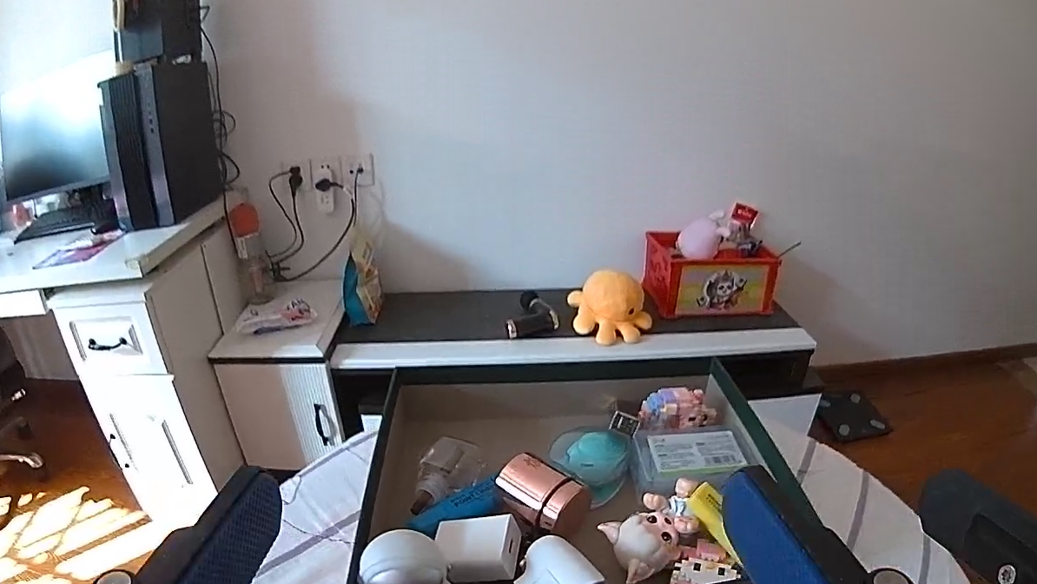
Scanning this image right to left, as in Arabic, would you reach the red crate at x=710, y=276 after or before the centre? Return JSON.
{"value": "before"}
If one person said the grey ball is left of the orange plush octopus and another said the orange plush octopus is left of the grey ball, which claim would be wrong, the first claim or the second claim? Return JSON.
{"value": "the second claim"}
